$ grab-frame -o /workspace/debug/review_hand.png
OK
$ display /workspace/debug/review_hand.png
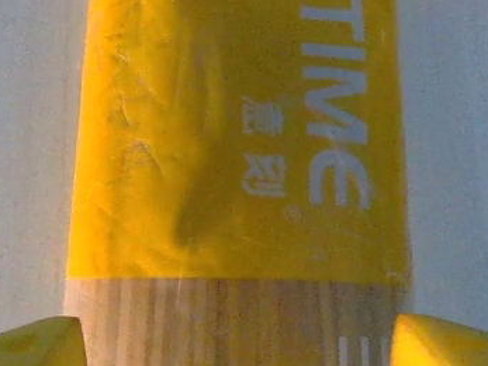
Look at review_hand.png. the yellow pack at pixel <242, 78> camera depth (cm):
12
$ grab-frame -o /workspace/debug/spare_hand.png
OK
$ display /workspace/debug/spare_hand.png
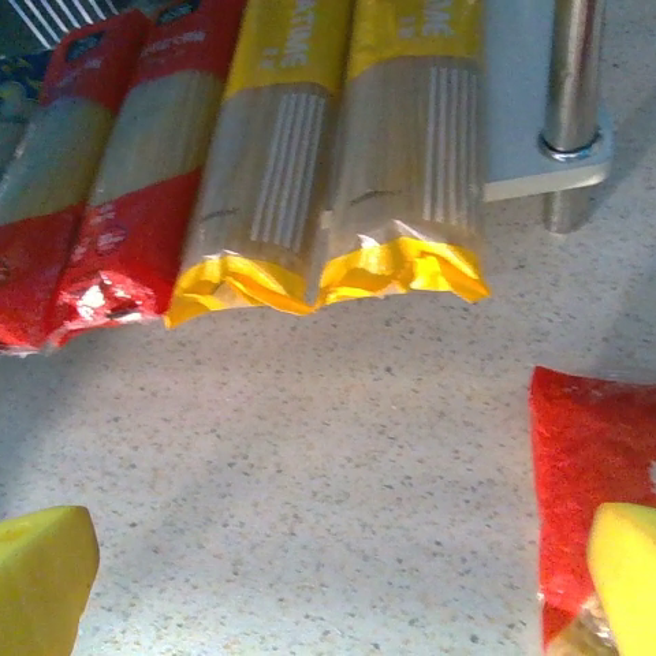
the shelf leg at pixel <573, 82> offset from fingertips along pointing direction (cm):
19
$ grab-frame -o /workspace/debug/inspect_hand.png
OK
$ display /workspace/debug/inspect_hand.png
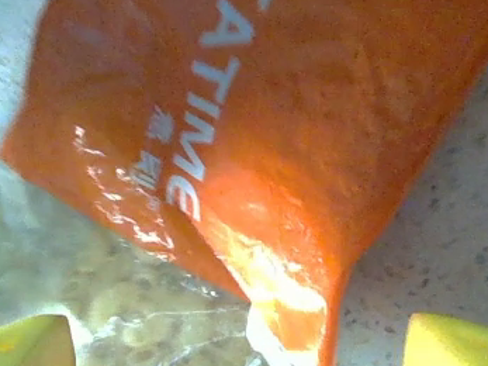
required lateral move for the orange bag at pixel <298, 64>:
right
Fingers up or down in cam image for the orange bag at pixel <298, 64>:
up
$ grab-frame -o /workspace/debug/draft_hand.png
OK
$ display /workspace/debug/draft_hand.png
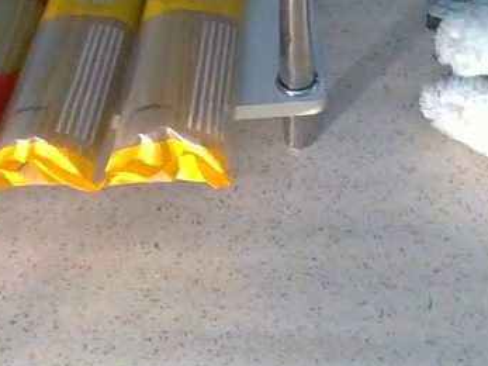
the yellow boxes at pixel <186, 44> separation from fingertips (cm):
32
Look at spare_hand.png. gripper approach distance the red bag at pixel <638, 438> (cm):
11
